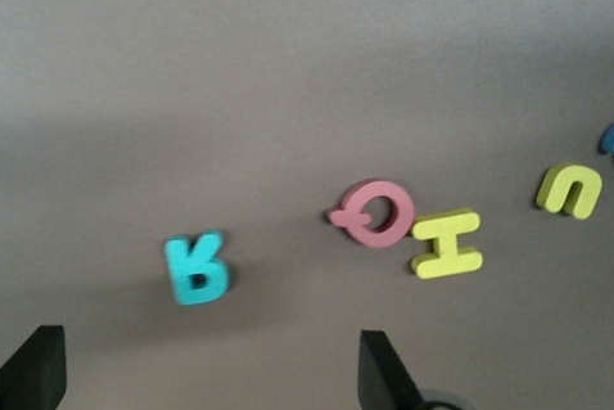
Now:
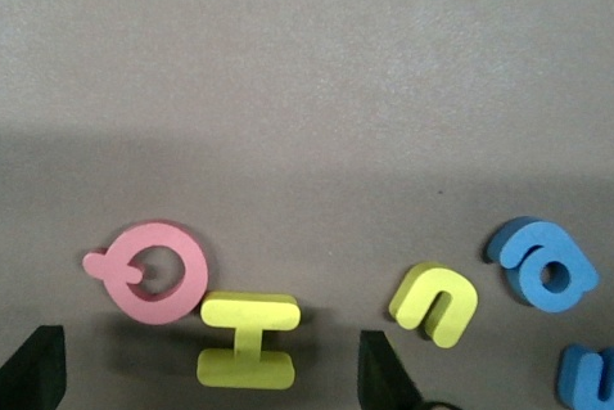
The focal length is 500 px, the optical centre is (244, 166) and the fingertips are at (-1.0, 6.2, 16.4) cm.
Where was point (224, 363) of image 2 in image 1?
[433, 261]
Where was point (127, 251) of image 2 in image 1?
[358, 204]
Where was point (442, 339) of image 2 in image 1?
[580, 214]
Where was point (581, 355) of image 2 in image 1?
out of view
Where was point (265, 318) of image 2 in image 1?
[456, 226]
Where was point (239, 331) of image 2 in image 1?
[440, 238]
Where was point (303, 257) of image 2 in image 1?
[472, 180]
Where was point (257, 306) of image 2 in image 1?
[449, 220]
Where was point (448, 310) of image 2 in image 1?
[582, 193]
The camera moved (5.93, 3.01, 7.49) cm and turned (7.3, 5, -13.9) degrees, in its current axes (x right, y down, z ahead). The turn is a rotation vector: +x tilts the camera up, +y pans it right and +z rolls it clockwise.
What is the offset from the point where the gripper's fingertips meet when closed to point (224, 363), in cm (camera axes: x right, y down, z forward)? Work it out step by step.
In image 1: (433, 261)
Lens distortion: small
Without the rotation = (433, 261) rotated by (-7.3, -5, 13.9) degrees = (355, 363)
Disparity in x = 355 - 224 = 131 px
Pixels from centre = 355 - 244 = 111 px
Depth = (focal length × move right - pixels from centre × move ahead) / disparity = (500 × 5.93 - 111 × 7.49) / 131 = (2965 - 831.39) / 131 = 2133.61 / 131 = 16.3 cm
Right of the camera = (x - centre x) × depth / focal length = (224 - 244) × 16.3 / 500 = -0.7 cm
Down from the camera = (y - centre y) × depth / focal length = (363 - 166) × 16.3 / 500 = 6.4 cm
From the fingertips = (right, down, depth) - fingertips = (-0.7, 6.4, 16.3) - (-1.0, 6.2, 16.4) = (0.3, 0.2, -0.1) cm
Would the fingertips close on that exact spot? yes
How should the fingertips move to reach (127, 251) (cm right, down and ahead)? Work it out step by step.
In image 1: (358, 204)
Lens distortion: small
Without the rotation = (358, 204) rotated by (-7.3, -5, 13.9) degrees = (295, 289)
Disparity in x = 295 - 127 = 168 px
Pixels from centre = 295 - 244 = 51 px
Depth = (focal length × move right - pixels from centre × move ahead) / disparity = (500 × 5.93 - 51 × 7.49) / 168 = (2965 - 381.99) / 168 = 2583.01 / 168 = 15.4 cm
Right of the camera = (x - centre x) × depth / focal length = (127 - 244) × 15.4 / 500 = -3.6 cm
Down from the camera = (y - centre y) × depth / focal length = (251 - 166) × 15.4 / 500 = 2.6 cm
From the fingertips = (right, down, depth) - fingertips = (-3.6, 2.6, 15.4) - (-1.0, 6.2, 16.4) = (-2.6, -3.6, -1.0) cm
Would the fingertips close on that exact spot? no
